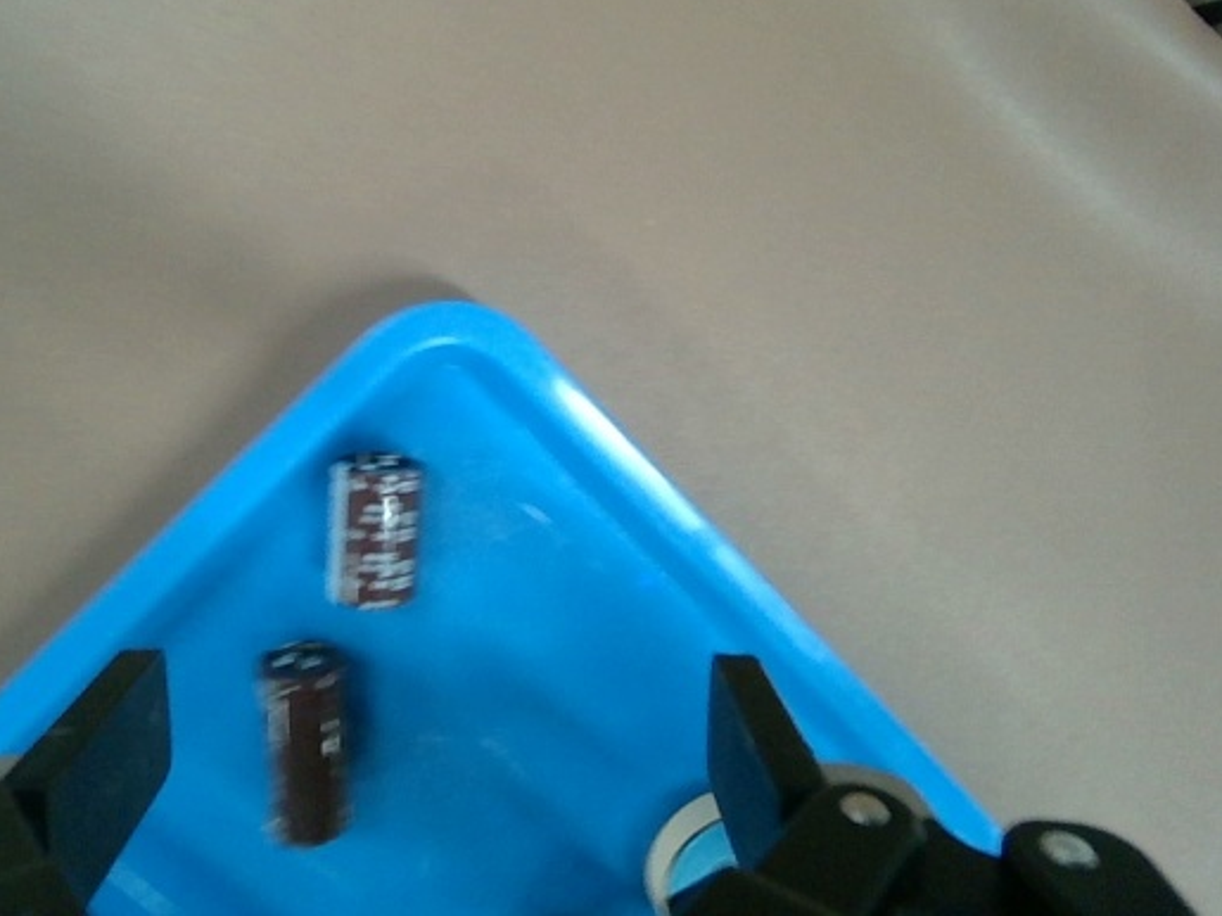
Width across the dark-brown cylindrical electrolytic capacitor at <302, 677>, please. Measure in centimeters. approx. 2.5 cm
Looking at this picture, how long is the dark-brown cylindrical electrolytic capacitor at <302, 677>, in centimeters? approx. 6.3 cm
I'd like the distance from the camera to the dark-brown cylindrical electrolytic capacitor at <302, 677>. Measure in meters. approx. 0.298 m
